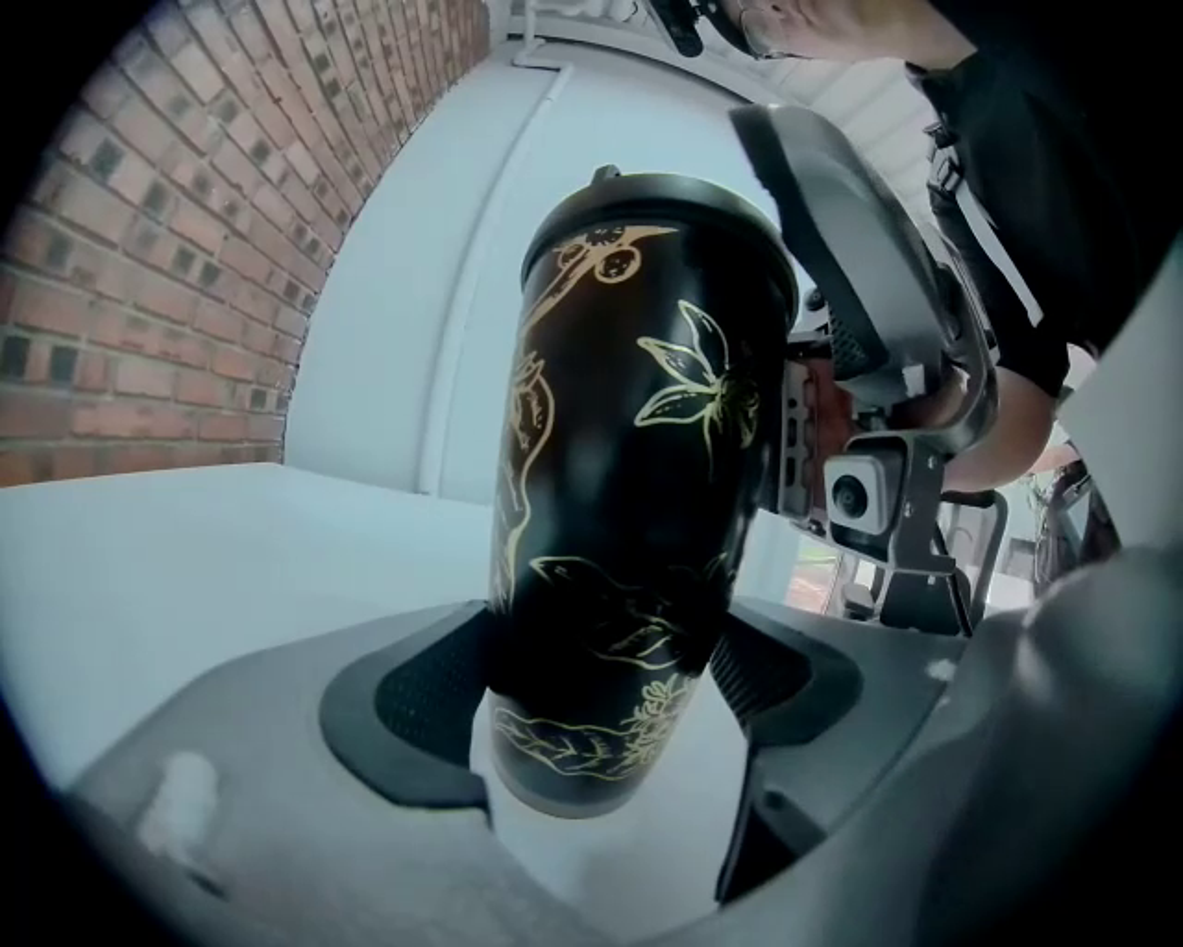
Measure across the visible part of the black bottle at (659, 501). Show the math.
Physical span ≈ 7.9 cm
Edges: (498, 482), (753, 512)
Apparent span = √((753 − 498)² + (512 − 482)²) = 257 px
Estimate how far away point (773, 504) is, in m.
0.128
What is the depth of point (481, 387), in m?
0.538
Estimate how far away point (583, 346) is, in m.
0.068
